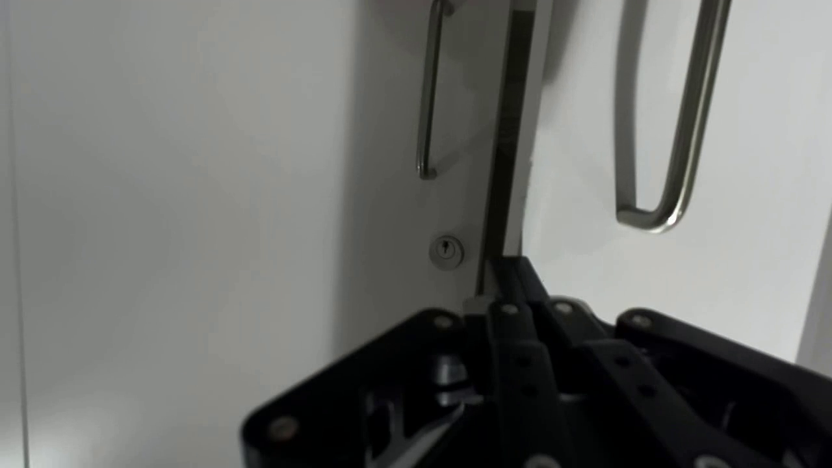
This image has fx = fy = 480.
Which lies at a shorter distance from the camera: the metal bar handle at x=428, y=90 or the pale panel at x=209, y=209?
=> The metal bar handle
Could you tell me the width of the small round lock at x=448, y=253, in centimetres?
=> ~2.4 cm
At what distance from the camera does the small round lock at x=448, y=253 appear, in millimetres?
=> ~324 mm
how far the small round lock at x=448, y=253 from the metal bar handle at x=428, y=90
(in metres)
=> ~0.107 m
